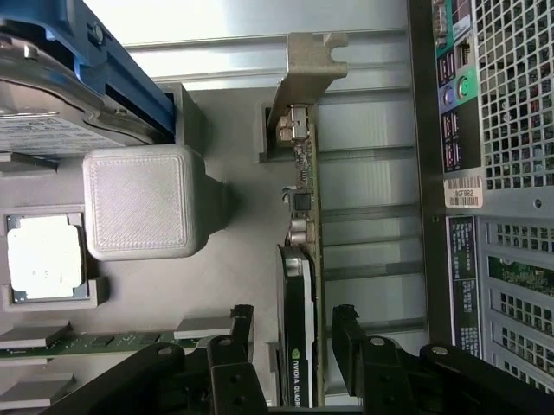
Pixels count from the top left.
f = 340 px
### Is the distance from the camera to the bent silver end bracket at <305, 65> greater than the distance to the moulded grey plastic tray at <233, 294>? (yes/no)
No

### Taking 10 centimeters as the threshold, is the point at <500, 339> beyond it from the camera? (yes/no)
Yes

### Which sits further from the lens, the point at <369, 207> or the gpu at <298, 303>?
The point at <369, 207>, by depth.

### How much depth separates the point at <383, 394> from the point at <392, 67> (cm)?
Close to 15.3 centimeters.

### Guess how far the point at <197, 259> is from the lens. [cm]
22.6 centimeters.

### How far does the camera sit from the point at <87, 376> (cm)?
About 22.3 centimeters from the camera.

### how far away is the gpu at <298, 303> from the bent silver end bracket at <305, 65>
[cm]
9.7 centimeters or so.

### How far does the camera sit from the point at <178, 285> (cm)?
That's 22.5 centimeters.

